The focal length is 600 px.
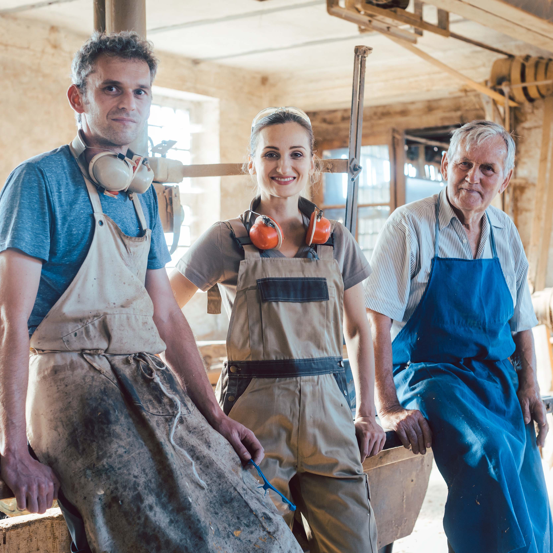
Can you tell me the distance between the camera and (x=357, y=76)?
2631mm

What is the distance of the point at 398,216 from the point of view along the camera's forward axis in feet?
8.02

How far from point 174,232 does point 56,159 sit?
1.29 metres

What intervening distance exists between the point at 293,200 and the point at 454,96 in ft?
16.9

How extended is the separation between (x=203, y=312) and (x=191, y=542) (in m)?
5.78

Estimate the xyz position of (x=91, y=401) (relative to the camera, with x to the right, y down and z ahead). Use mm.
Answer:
(-436, 296, 1407)

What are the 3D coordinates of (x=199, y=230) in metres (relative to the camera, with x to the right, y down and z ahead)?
(-0.95, -0.56, 7.27)

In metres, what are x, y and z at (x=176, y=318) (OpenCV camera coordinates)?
(-0.31, 0.13, 1.82)

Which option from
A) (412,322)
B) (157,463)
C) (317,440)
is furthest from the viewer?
(412,322)

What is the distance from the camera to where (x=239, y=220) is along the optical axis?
211 cm

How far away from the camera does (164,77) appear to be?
21.8 feet

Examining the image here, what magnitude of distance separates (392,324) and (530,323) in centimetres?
64

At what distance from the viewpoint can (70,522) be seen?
4.52 feet

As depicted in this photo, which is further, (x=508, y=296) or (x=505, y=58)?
(x=505, y=58)

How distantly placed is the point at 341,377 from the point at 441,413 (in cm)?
42

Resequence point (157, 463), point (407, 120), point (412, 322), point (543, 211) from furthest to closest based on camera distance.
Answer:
point (407, 120) → point (543, 211) → point (412, 322) → point (157, 463)

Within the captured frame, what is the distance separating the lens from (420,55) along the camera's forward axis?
187 inches

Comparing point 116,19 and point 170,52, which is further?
point 170,52

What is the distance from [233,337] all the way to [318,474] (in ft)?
1.65

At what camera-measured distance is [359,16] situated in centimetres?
375

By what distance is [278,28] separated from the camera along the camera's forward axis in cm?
584

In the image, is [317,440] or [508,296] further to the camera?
[508,296]

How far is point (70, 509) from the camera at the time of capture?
4.46 ft
